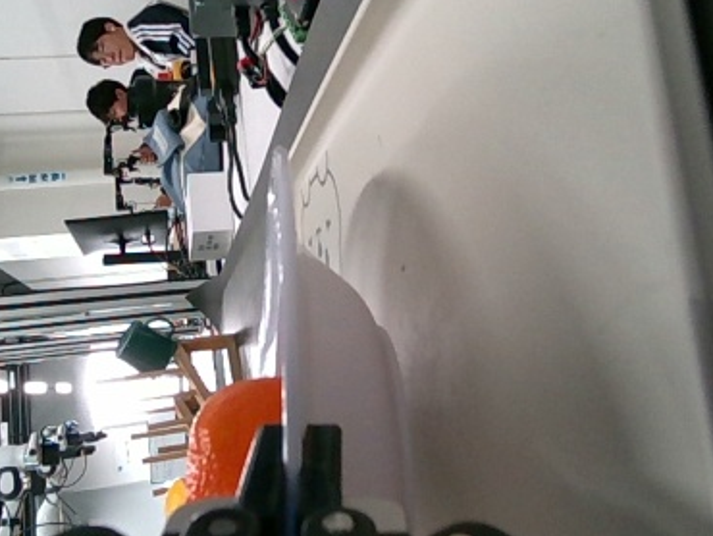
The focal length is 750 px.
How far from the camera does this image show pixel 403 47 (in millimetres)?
226

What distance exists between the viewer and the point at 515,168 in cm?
16.3

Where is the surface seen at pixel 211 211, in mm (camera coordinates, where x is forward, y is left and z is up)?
(1099, 217, 86)

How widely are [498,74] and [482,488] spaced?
0.347ft

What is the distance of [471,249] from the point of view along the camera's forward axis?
19.0cm

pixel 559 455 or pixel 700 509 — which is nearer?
pixel 700 509

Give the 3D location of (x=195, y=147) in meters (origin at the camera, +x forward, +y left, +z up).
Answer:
(1.137, 0.249, 0.187)

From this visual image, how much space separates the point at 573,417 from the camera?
15.0 centimetres

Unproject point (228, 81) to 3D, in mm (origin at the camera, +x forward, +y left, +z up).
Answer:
(864, 152, 220)

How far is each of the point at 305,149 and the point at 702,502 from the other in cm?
28.8

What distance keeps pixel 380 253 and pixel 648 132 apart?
161mm

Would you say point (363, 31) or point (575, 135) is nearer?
point (575, 135)

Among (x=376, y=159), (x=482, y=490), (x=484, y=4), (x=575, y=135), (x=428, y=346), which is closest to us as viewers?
(x=575, y=135)

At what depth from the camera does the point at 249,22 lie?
54.8 centimetres

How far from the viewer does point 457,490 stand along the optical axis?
0.216 m

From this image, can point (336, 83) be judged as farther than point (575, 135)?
Yes

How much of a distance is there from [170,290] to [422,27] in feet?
4.209

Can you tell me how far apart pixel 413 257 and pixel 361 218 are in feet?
0.205

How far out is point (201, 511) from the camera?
0.448 feet

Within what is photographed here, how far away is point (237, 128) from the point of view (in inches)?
35.56

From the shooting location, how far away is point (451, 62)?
0.629 ft

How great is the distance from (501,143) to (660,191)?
6.0 cm

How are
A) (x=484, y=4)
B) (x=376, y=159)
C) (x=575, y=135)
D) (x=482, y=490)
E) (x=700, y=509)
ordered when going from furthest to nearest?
(x=376, y=159), (x=482, y=490), (x=484, y=4), (x=575, y=135), (x=700, y=509)
